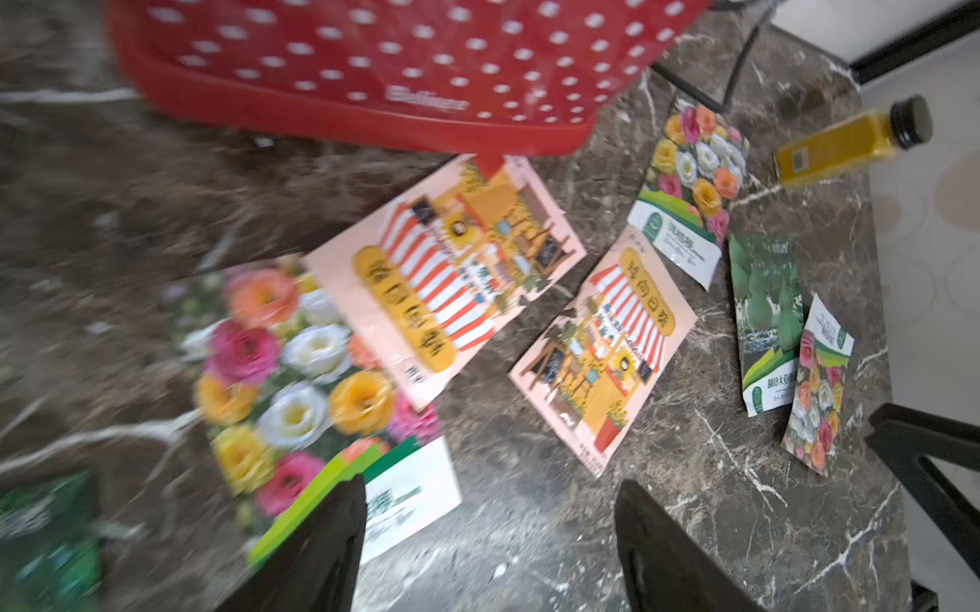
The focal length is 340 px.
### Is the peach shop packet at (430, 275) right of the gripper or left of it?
Left.

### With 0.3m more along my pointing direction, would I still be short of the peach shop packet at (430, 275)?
No.

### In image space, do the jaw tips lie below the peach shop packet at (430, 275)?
Yes.

